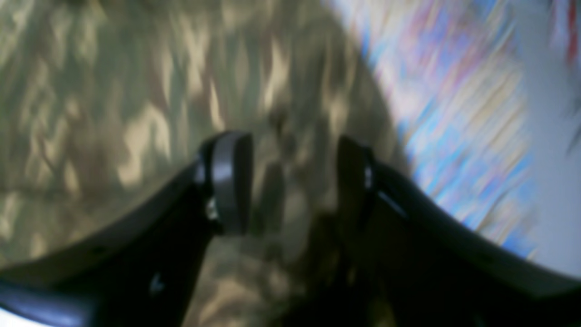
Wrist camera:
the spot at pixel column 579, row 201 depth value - 0.236 metres
